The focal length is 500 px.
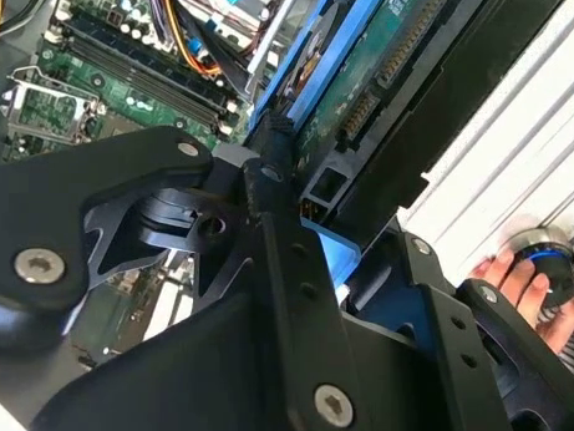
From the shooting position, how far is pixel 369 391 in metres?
0.080

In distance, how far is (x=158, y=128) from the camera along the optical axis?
0.113 metres

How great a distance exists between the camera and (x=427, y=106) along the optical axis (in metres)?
0.110

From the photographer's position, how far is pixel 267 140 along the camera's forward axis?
0.142 meters

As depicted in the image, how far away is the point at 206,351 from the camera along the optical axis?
74 mm

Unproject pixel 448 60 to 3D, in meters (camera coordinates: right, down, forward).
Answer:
(0.035, -0.033, 0.105)

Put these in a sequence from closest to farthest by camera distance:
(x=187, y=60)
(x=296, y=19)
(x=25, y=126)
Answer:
(x=296, y=19)
(x=187, y=60)
(x=25, y=126)

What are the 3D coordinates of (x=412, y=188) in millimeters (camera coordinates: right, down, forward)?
(31, -7, 120)

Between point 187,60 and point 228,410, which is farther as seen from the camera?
point 187,60

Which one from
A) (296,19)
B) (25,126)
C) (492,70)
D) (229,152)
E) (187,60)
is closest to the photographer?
(492,70)

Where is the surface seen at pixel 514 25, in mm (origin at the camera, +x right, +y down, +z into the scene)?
(47, -39, 99)

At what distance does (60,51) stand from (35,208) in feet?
1.157

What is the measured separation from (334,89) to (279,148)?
23mm

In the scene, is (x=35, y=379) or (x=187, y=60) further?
(x=187, y=60)

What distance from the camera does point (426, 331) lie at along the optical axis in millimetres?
95

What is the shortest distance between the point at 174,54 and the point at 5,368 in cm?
34.7

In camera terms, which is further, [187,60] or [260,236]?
[187,60]

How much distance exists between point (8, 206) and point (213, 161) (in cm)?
5.0

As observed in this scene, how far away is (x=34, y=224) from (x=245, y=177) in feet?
0.168

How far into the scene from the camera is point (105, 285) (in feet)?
1.527

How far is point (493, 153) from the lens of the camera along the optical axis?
443mm

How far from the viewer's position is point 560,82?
0.405 meters

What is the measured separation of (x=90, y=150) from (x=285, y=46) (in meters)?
0.178
